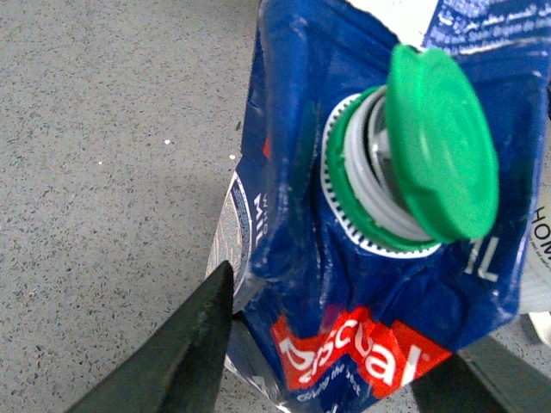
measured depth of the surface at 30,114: 0.262 m
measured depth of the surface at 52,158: 0.249 m
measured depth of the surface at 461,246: 0.065 m
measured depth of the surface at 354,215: 0.063 m
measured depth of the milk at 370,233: 0.063 m
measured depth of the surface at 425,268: 0.068 m
